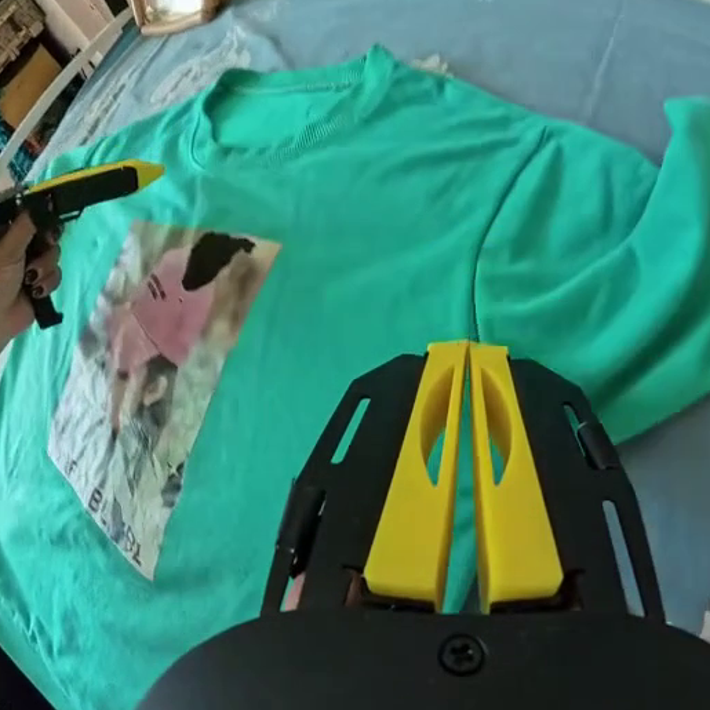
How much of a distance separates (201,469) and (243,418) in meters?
0.074

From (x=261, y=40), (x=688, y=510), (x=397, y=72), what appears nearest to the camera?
(x=688, y=510)

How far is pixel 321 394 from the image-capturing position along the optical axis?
35.0 centimetres

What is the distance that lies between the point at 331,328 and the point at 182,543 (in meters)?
0.272

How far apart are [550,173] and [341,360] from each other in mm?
270

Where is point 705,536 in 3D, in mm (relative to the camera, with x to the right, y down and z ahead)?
(253, 143, 188)

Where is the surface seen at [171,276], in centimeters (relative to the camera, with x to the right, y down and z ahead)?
(-24.9, -10.1, 49.9)

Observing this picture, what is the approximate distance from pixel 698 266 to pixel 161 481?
552mm

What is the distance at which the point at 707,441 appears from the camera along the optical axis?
0.208 m

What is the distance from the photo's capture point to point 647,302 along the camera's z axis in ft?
0.766

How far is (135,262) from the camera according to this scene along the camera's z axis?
0.551m

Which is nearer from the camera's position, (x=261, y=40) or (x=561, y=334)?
(x=561, y=334)

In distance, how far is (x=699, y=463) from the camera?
20.6cm

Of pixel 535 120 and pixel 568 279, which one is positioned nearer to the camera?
pixel 568 279

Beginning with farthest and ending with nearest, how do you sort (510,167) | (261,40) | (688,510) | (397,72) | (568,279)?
1. (261,40)
2. (397,72)
3. (510,167)
4. (568,279)
5. (688,510)

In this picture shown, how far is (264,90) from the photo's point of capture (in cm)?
56.0

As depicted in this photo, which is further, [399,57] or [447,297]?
[399,57]

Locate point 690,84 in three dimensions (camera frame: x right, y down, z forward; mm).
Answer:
(385, -352, 284)

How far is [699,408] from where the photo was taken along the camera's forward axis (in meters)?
0.217

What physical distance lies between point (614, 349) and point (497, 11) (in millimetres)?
569

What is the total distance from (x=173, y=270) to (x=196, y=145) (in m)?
0.243

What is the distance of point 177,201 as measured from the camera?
0.550 meters

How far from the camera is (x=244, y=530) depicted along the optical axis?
34.4 centimetres
